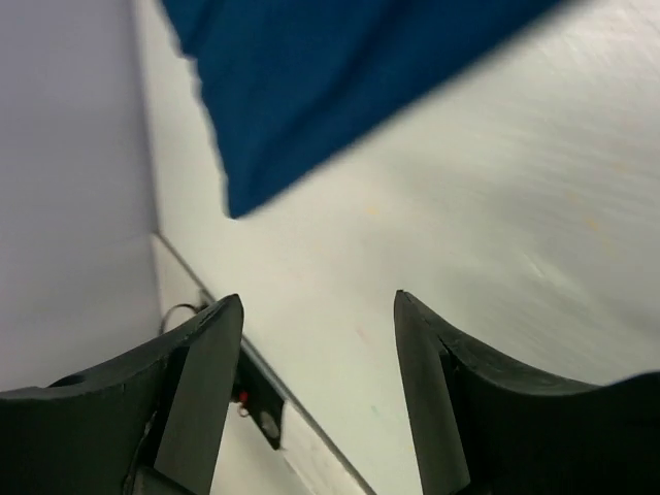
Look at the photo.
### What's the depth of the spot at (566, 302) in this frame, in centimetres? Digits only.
17.2

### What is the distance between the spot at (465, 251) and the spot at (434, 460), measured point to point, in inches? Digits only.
5.5

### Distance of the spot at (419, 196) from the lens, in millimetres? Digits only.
229

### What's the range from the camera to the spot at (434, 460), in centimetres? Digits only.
8.6

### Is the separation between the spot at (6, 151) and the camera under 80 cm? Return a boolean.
true

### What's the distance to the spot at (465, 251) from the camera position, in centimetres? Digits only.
21.0

